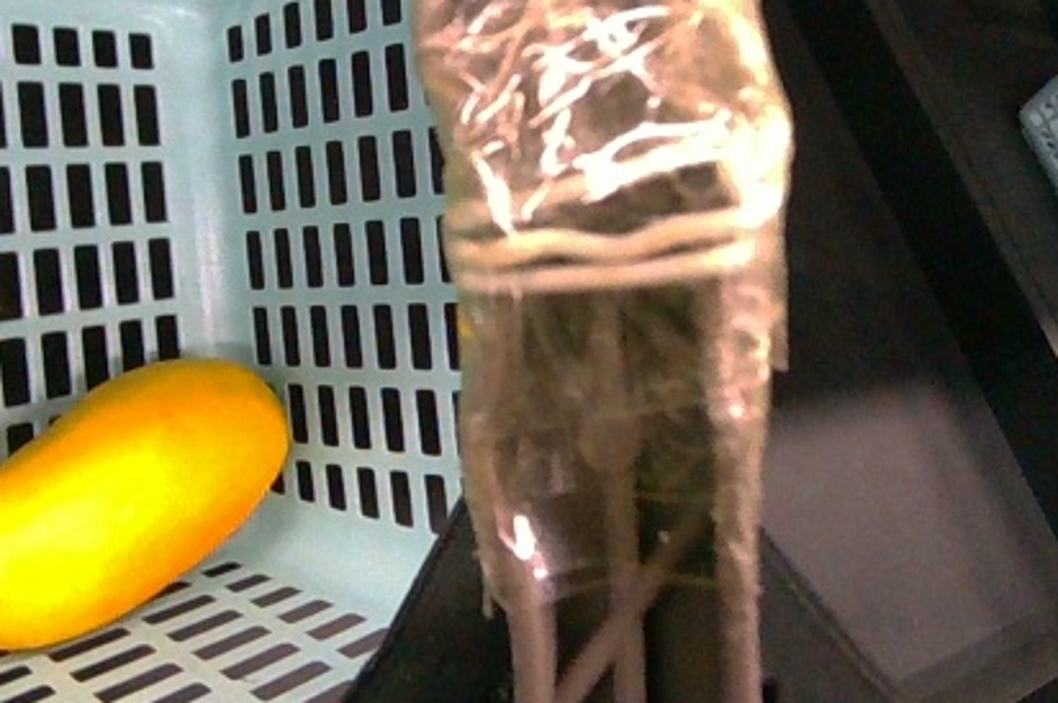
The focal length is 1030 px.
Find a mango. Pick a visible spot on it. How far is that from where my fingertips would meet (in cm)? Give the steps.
Where the fingertips would meet: at (572, 441), depth ≈ 10.2 cm
Mango: at (160, 463), depth ≈ 27.6 cm
Ahead = object depth − fingertip depth = 27.6 − 10.2 = 17.4 cm
Right of the fingertips ≈ -9.6 cm
Down from the fingertips ≈ 4.3 cm
Straight-line distance = √(ahead² + right² + down²) = √(17.4² + (-9.6)² + 4.3²) = 20.3 cm
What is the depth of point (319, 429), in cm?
32.3
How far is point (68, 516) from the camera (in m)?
0.262
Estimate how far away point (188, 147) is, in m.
0.339
